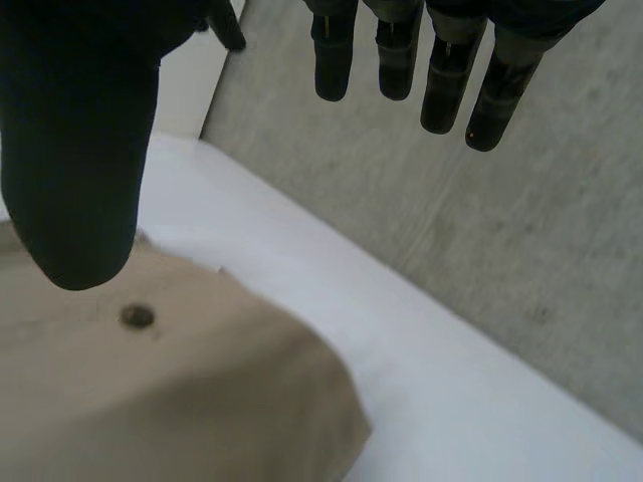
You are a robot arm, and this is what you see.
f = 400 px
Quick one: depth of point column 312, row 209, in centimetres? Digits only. 76.8
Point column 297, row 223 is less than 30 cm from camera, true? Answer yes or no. no
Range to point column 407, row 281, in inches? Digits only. 26.0
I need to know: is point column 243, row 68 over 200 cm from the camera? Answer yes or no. no
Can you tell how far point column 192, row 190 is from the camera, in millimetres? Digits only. 602
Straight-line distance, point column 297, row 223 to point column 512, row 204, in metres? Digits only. 0.340
